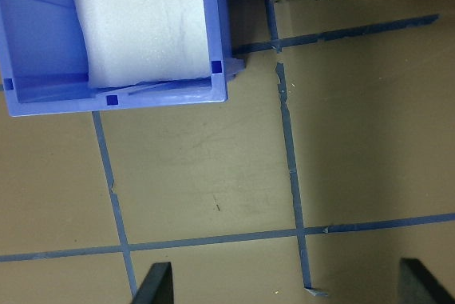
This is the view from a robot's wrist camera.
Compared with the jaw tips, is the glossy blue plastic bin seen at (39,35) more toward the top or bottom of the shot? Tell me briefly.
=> The glossy blue plastic bin seen at (39,35) is closer to the top edge than the jaw tips.
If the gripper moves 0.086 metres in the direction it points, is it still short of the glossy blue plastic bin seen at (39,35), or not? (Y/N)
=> Y
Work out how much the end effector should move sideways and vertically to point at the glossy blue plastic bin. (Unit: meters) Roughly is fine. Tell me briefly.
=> Move 0.22 metres left and 0.13 metres up.
